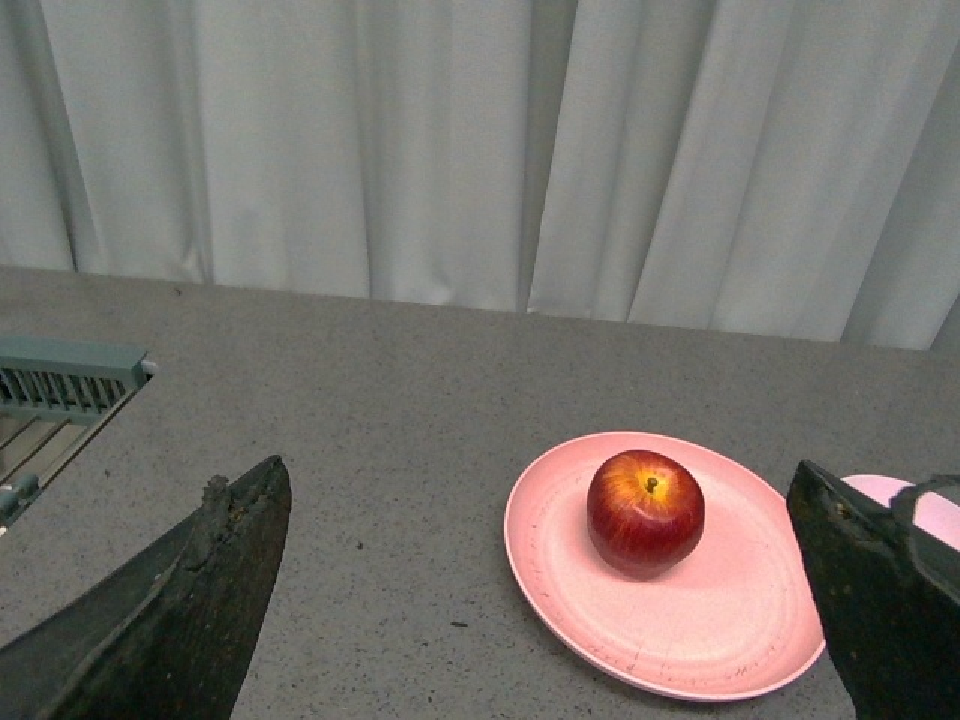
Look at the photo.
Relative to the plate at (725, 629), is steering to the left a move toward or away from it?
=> away from
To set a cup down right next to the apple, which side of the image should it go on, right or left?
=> right
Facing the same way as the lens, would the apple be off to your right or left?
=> right
